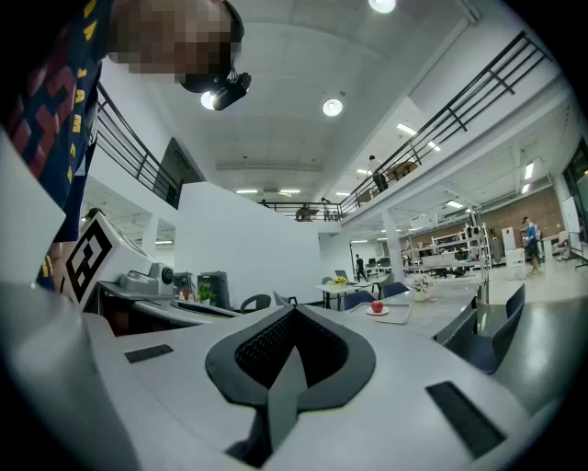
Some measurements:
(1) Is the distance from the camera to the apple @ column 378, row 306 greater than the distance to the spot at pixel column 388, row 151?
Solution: no
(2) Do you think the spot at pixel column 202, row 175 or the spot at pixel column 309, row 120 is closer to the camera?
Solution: spot at pixel column 309, row 120
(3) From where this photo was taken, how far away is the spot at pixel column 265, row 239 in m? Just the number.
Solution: 3.36
